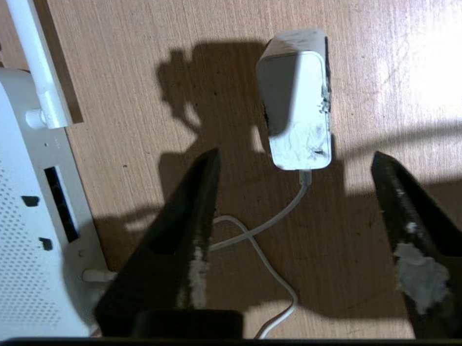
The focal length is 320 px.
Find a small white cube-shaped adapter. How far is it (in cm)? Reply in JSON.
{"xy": [291, 66], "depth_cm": 13.7}
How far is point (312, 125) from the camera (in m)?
0.147
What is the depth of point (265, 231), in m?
0.235
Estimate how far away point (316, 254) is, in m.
0.237
